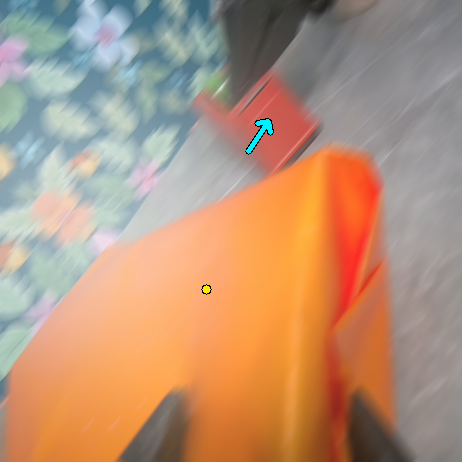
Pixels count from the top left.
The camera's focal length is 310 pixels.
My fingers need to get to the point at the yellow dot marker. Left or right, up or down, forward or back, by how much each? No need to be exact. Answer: Left 0.02 meters, up 0.02 meters, forward 0.04 meters.
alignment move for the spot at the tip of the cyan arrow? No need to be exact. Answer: Right 0.00 meters, up 0.05 meters.
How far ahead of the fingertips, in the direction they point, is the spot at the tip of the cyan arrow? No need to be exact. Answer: 0.21 meters.
